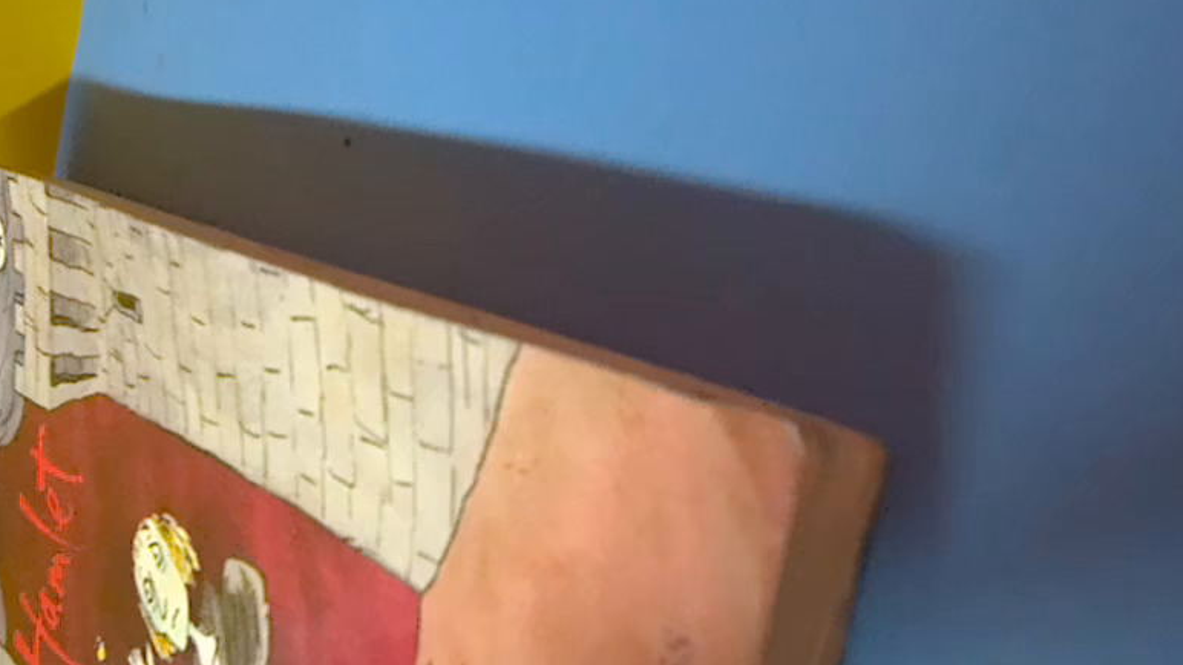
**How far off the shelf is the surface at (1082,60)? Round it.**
Its height is 0.00 metres.

